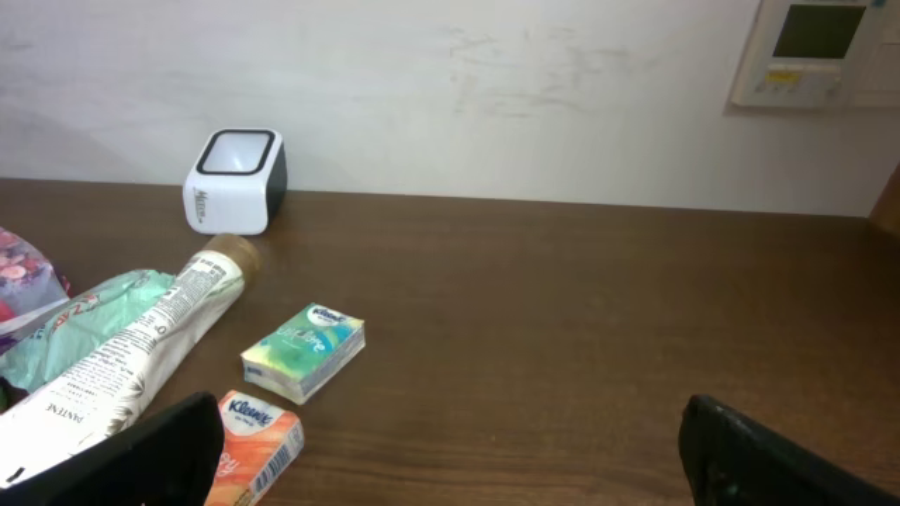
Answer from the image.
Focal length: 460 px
The white barcode scanner is where the white tube needs to go. Does it have to move closer to the camera or farther from the camera?
Answer:
farther
Judging by depth from the camera, is the white barcode scanner closer or farther than the orange pack @ (263,429)?
Answer:
farther
Going by the image alone, is the white tube on the right or the left of the green tissue pack @ (291,363)?
Answer:
left
Which horizontal direction in the frame leads the white tube to the orange pack @ (263,429)?
Answer:
right
